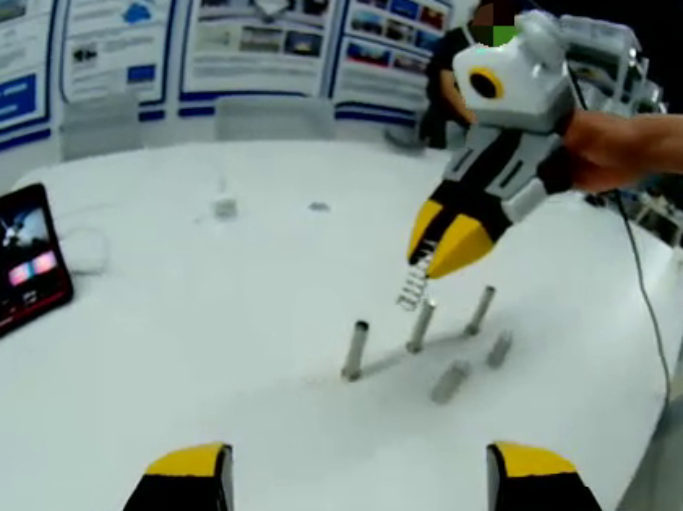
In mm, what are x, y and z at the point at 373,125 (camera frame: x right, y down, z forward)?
(244, -1016, 2548)

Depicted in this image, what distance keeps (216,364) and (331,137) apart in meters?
1.081

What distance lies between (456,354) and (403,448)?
0.426ft

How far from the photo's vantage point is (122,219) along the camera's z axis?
471mm

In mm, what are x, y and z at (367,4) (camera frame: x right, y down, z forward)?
(159, -1777, 1945)

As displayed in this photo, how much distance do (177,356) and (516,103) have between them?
0.327m

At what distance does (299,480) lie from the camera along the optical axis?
190 mm

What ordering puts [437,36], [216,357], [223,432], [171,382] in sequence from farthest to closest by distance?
[437,36], [216,357], [171,382], [223,432]

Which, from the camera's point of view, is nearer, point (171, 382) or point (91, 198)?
point (171, 382)

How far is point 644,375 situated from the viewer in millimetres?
312

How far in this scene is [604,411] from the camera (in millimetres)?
259

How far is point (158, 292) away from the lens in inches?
13.24

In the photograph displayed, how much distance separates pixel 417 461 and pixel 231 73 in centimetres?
219.7

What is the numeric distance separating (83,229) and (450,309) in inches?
21.55

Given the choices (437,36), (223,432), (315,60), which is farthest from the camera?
(437,36)

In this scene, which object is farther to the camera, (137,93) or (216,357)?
(137,93)

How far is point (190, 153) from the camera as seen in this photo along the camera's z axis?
2.801 ft

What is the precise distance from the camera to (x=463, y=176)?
0.235 metres

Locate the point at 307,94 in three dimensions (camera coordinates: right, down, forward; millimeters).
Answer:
(-236, -1097, 2162)

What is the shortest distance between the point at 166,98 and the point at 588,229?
2164 millimetres

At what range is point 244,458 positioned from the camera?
198mm

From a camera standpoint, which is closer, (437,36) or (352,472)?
(352,472)

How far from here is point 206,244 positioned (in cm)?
44.0
